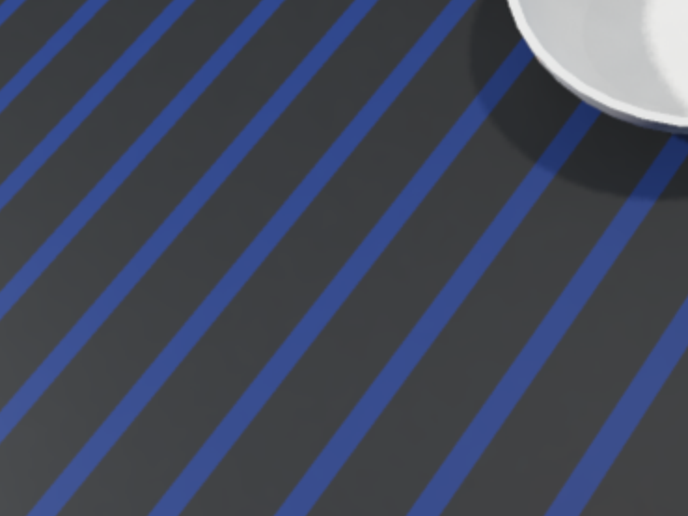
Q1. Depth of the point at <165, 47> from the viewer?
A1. 38.7 cm

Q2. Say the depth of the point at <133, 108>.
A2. 37.7 cm

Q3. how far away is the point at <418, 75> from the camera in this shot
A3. 37.1 cm

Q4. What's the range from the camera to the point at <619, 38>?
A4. 36.5 cm

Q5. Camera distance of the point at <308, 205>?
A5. 35.3 cm

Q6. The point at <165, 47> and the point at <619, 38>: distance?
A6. 16.7 cm

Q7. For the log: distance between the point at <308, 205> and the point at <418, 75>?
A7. 6.5 cm

